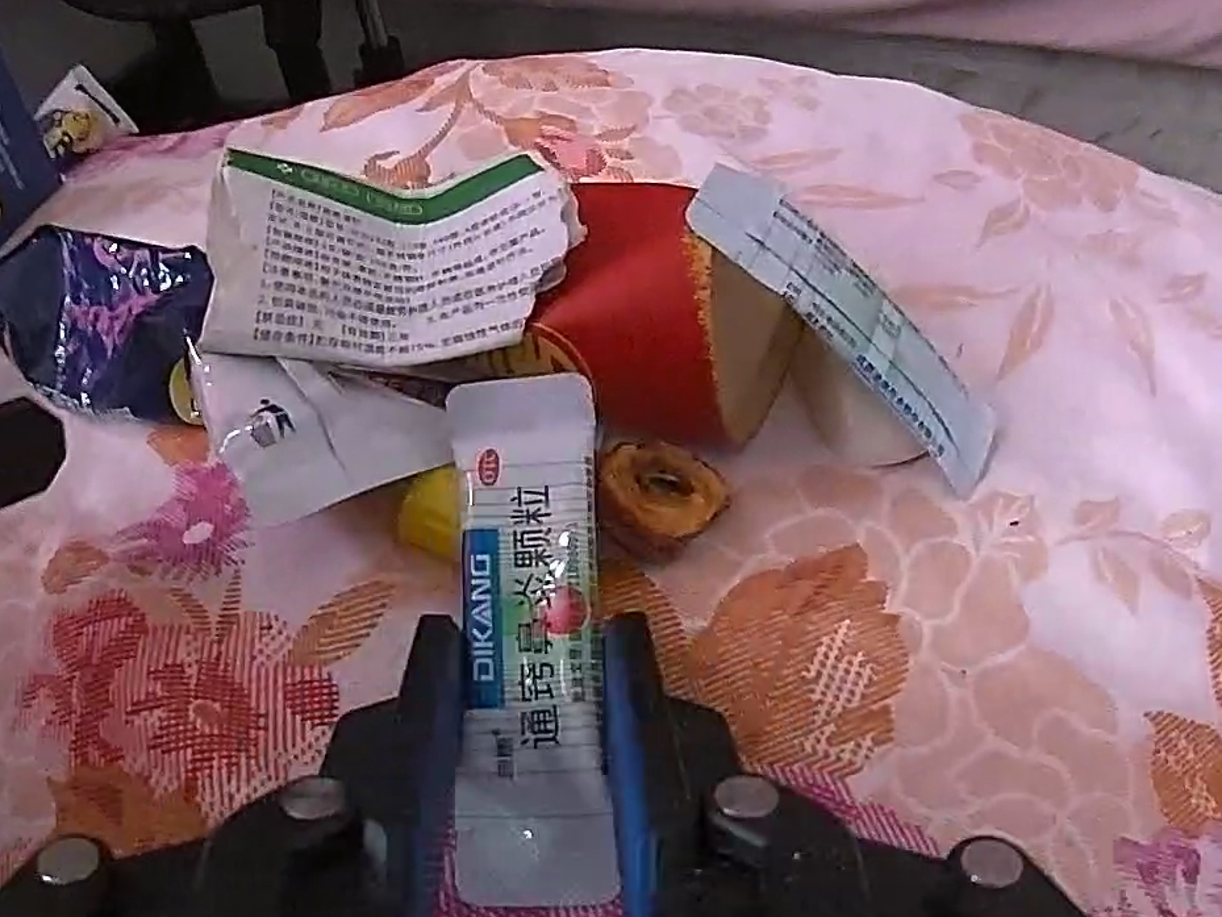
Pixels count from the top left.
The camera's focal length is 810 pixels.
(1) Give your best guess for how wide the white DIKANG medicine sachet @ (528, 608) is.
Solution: 1.8 cm
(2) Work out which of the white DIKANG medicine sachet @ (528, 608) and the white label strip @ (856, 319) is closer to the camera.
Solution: The white DIKANG medicine sachet
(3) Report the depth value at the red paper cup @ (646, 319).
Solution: 13.5 cm
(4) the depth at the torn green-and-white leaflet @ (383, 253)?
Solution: 15.0 cm
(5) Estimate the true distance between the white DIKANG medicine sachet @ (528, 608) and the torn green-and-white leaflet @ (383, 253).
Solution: 7.6 cm
